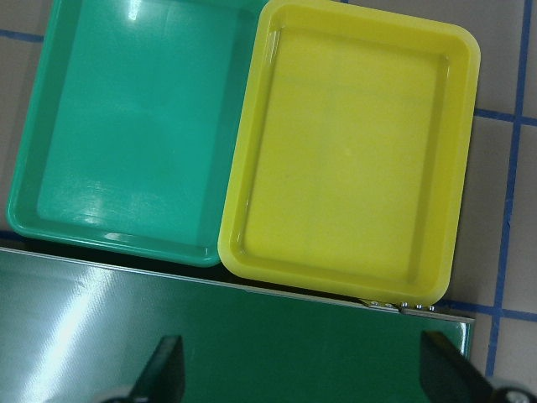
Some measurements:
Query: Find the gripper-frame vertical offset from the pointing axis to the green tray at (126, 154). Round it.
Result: For the arm to point straight at the green tray at (126, 154), its up/down shift in gripper coordinates is 8 cm up.
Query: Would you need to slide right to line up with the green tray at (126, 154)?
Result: No
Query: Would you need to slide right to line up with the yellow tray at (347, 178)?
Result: Yes
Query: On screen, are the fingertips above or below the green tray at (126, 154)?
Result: In the picture, the fingertips are below the green tray at (126, 154).
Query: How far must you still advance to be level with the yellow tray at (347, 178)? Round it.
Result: 31 cm or so.
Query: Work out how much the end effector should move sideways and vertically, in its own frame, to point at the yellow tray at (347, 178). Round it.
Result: It's 8 cm to the right and 5 cm up in the gripper's frame.
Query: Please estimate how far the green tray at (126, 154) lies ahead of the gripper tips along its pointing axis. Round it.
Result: It's 31 cm.
